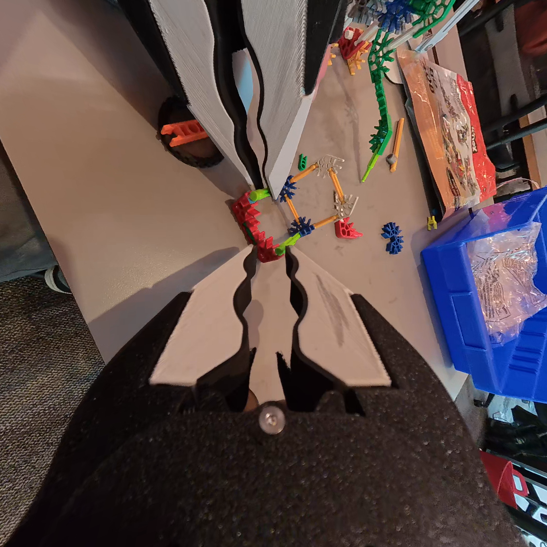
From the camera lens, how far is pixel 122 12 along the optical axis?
13.5cm

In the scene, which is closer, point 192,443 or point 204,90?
point 192,443

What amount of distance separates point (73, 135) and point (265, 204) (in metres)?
0.116

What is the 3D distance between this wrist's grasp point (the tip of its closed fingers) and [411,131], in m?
0.327

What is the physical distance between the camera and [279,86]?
99 mm

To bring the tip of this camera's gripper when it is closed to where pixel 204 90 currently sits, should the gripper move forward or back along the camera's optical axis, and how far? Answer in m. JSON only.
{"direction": "back", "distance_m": 0.043}

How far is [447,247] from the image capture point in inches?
10.67

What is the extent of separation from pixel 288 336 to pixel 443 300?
0.251 meters

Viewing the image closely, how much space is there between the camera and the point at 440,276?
30.0 centimetres

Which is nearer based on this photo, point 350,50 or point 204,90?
point 204,90

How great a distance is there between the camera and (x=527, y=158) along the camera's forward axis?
1.167 m

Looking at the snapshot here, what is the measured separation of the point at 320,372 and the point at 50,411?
0.881 meters

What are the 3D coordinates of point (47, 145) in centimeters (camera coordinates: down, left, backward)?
(-6.3, 11.1, -11.2)

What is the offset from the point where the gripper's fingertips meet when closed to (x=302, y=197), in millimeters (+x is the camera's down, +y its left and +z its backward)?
(-52, -25, -51)

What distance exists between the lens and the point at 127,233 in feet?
0.420

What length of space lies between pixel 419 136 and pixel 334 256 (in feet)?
0.871

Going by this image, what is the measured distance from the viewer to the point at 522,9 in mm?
1045

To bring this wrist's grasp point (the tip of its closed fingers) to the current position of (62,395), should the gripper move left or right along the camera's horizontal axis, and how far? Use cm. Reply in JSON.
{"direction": "left", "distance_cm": 57.7}

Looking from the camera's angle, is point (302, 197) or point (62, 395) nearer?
point (302, 197)

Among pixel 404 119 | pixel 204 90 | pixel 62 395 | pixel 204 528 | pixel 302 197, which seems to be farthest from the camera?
pixel 62 395

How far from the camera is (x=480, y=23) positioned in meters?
0.983

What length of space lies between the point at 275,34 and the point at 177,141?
2.98 inches

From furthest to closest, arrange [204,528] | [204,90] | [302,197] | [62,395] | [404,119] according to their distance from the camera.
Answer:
[62,395]
[404,119]
[302,197]
[204,90]
[204,528]

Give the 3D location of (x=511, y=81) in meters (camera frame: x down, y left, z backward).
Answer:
(-0.809, -1.002, -0.968)

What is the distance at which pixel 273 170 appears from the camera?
0.131m

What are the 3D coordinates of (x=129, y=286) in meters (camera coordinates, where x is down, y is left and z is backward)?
(0.007, 0.079, -0.126)

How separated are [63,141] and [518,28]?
6.411 feet
